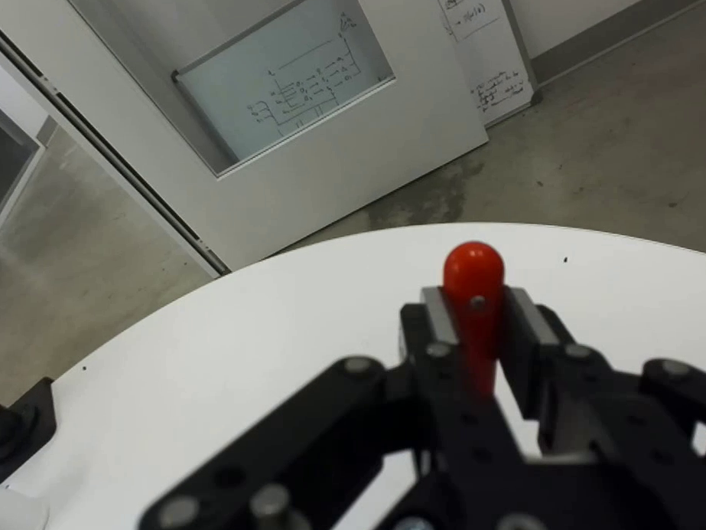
How far is the surface at [615, 356] to the spoon at pixel [473, 273]?

18.7 centimeters.

I'd like the distance from the camera to the spoon at pixel [473, 273].

15.5 centimeters.

Estimate how far from the lens the surface at [252, 385] is.

42.6 centimeters.

What's the camera depth reading for the surface at [430, 145]?

167.2 centimeters.

Between the surface at [592, 417] and the surface at [430, 145], what's the distance?

163.3 centimeters.

